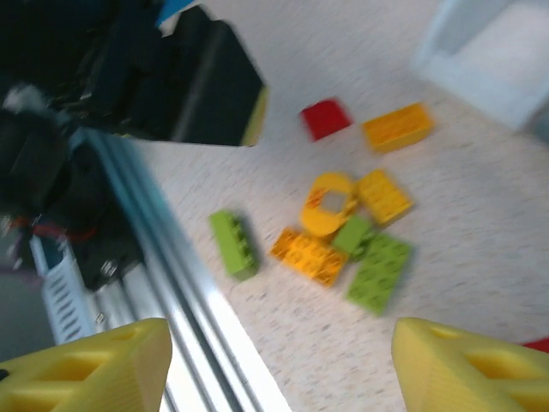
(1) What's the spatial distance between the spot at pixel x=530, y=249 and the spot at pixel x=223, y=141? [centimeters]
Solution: 26.9
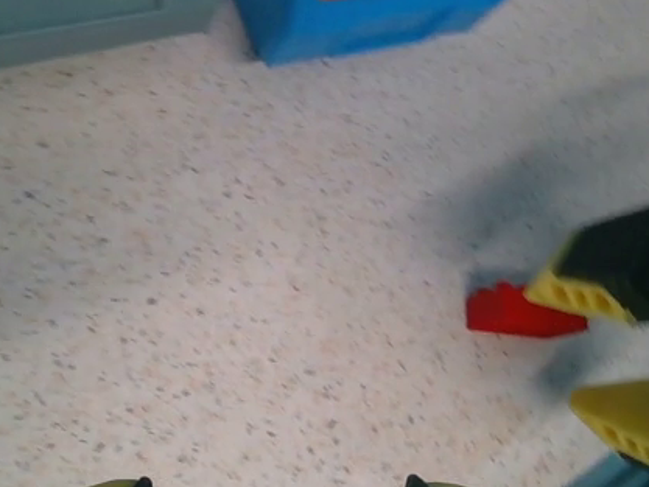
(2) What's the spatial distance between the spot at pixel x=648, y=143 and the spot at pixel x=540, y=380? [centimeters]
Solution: 23.0
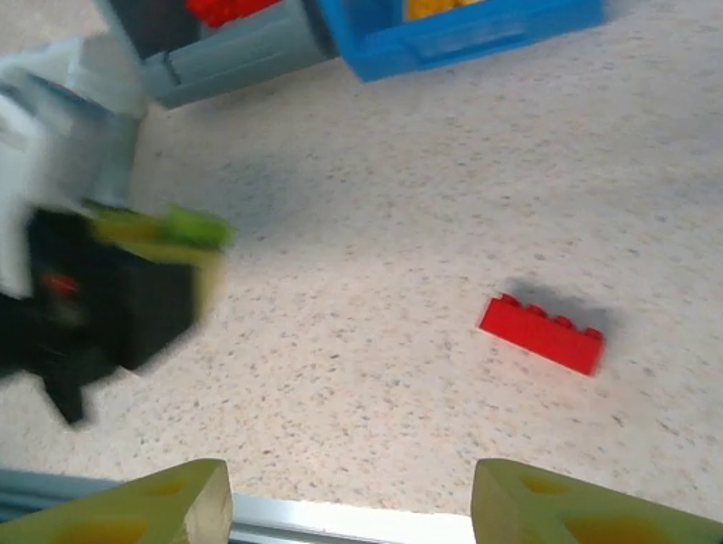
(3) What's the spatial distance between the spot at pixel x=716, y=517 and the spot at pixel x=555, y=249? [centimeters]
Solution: 15.9
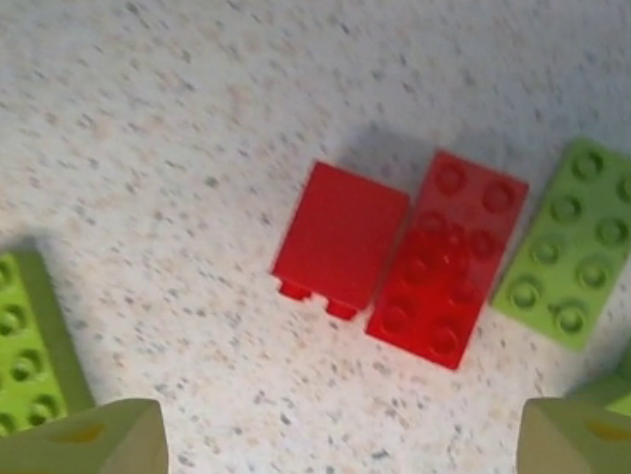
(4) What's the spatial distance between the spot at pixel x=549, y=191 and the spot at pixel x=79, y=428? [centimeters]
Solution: 17.3
